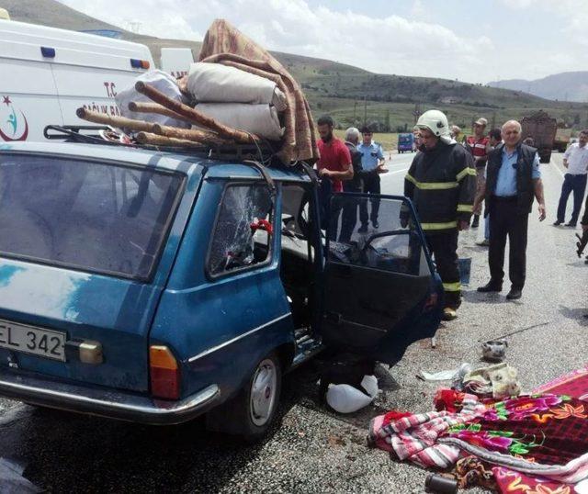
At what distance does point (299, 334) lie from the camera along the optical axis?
396 centimetres

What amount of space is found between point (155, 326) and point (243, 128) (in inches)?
59.6

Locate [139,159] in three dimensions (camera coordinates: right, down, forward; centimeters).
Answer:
(-78, -44, 283)

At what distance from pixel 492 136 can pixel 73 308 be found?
29.8ft

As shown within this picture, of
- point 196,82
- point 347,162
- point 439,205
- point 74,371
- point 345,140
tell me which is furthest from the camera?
point 345,140

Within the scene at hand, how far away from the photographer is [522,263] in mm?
6453

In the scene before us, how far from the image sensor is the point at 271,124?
11.2 ft

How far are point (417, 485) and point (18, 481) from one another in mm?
1949

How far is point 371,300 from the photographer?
3943 mm

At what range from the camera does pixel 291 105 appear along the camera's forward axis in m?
3.54

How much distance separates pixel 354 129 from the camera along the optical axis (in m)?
10.3

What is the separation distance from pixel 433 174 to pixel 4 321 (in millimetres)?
4164

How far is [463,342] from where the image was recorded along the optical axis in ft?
17.0

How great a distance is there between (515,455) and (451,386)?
3.68ft

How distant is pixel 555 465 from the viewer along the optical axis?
2.98m

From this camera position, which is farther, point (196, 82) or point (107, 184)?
point (196, 82)

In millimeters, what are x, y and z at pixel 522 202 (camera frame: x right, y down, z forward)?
(2541, -496, 6242)

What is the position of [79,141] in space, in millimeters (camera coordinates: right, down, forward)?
(-1327, -651, 3469)

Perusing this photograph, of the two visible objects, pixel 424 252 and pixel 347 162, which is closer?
pixel 424 252

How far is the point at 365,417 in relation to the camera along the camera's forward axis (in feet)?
12.0

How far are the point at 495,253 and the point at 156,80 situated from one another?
4589 millimetres

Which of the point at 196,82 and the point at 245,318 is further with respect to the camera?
the point at 196,82

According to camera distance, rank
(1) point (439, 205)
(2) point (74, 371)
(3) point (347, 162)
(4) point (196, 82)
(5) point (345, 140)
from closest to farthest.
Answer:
(2) point (74, 371)
(4) point (196, 82)
(1) point (439, 205)
(3) point (347, 162)
(5) point (345, 140)
